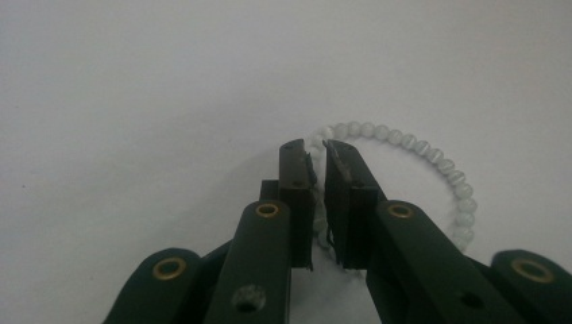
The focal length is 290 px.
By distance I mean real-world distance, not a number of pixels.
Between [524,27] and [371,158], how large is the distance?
0.424 feet

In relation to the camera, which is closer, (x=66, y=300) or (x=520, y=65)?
(x=66, y=300)

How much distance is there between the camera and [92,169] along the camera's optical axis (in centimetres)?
11.0

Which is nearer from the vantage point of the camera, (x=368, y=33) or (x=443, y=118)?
(x=443, y=118)

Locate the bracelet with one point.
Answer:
(431, 155)

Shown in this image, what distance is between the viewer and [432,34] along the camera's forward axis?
15.5 centimetres

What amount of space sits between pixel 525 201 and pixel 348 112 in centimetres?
7.7

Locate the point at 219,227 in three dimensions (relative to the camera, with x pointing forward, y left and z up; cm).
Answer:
(10.3, 2.3, -2.3)

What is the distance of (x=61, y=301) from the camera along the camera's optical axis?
0.090 m

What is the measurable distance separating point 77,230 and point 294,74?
10.6 centimetres

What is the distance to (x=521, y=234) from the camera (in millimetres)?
108

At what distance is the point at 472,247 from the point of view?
10.3 centimetres

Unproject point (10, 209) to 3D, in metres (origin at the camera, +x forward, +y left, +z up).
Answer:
(0.102, 0.097, -0.017)

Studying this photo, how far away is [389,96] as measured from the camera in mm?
134

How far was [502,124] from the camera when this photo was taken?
0.425 ft

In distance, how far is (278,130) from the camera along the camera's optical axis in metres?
0.122

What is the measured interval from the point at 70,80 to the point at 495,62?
0.204m

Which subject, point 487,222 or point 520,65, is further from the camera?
point 520,65
